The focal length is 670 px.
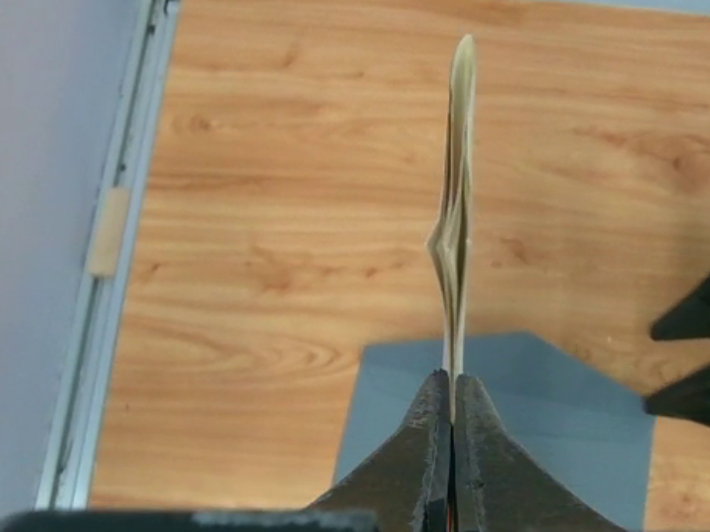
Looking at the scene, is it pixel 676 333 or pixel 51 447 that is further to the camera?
pixel 51 447

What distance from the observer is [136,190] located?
0.555 meters

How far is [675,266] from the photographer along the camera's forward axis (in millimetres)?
498

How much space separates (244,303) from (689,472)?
0.349 meters

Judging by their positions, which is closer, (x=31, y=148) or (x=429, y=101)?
(x=31, y=148)

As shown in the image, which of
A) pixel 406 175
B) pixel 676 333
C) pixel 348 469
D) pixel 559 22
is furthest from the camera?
pixel 559 22

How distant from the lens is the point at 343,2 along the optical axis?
1.967ft

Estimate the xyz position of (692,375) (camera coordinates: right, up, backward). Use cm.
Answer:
(19.1, -6.2, -35.2)

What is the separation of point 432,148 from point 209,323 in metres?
0.221

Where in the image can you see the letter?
(460,212)

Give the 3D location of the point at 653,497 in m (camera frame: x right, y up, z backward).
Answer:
(0.212, -0.165, -0.440)

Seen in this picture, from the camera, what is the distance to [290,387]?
1.600 feet

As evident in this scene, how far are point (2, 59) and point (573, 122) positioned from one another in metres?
0.408

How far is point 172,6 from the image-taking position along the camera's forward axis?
62.0 centimetres

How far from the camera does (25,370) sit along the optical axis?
0.492 meters

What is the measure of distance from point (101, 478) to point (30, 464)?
0.193ft

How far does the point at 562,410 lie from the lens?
1.527ft

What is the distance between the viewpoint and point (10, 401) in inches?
18.80
